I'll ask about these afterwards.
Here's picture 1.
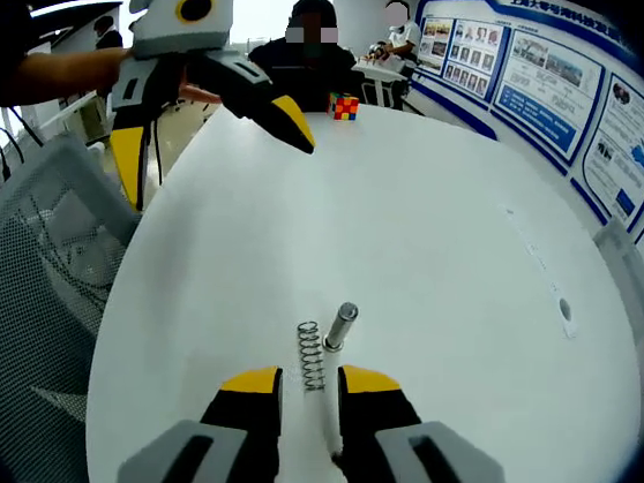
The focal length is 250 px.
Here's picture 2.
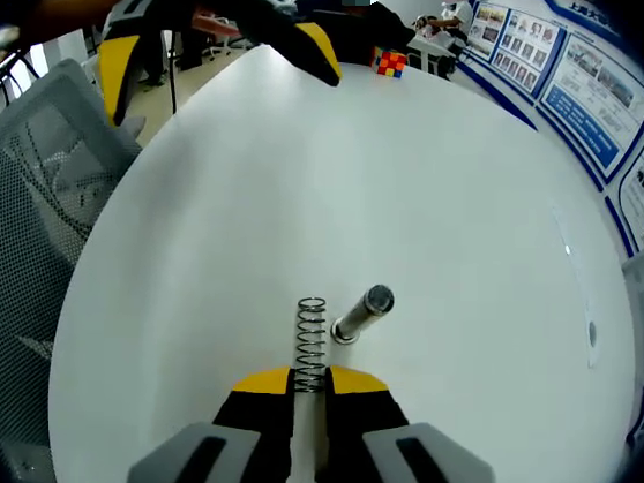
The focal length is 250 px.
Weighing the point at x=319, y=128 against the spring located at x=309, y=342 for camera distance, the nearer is the spring located at x=309, y=342.
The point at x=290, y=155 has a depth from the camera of 210 millimetres.
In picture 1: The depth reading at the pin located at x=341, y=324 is 139 millimetres.
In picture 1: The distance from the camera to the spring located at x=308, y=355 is 166 millimetres.
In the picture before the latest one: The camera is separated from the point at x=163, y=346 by 152 millimetres.
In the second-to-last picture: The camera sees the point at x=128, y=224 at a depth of 231 millimetres.
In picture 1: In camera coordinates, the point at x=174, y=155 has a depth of 1827 millimetres.
